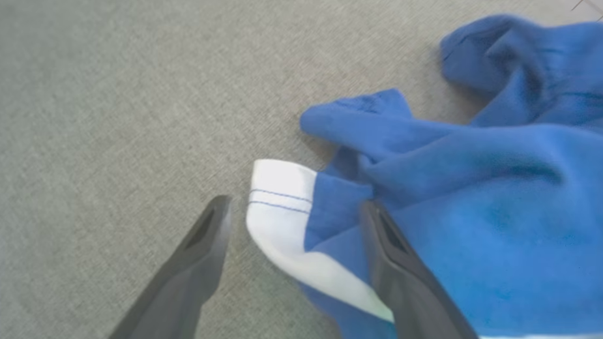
Question: I'd like to know the distance between the point at (132, 0) and the point at (105, 327).
[1] 35.8 centimetres
[2] 17.3 centimetres
[3] 8.4 centimetres
Answer: [2] 17.3 centimetres

Question: Depth to the point at (357, 244), please.
[1] 23.6 centimetres
[2] 10.9 centimetres
[3] 51.3 centimetres
Answer: [2] 10.9 centimetres

Question: Calculate the distance from the point at (583, 284) to the point at (233, 22).
[1] 81.1 centimetres
[2] 18.8 centimetres
[3] 9.1 centimetres
[4] 39.1 centimetres
Answer: [2] 18.8 centimetres

Question: Would the point at (398, 190) be more than 4.8 centimetres from the camera in this shot?
[1] Yes
[2] No
Answer: [1] Yes

Question: If I'm looking through this camera, how far away is the point at (583, 284)?
[1] 8.6 centimetres
[2] 4.2 centimetres
Answer: [1] 8.6 centimetres

Question: The point at (233, 22) — depth?
[1] 25.7 centimetres
[2] 18.3 centimetres
Answer: [2] 18.3 centimetres

